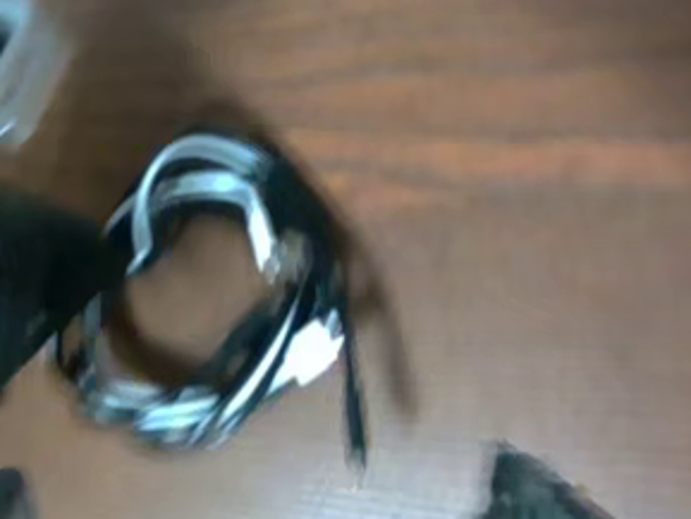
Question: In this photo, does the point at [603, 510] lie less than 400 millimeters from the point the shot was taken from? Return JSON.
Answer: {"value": true}

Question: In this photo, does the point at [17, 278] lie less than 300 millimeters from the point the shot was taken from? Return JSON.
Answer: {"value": true}

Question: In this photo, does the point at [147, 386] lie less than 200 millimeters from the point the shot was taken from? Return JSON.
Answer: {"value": false}

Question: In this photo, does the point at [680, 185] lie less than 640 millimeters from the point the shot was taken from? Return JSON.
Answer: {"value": true}

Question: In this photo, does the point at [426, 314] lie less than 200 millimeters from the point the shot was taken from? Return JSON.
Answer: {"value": false}

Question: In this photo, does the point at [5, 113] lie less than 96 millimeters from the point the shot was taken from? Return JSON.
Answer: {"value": false}

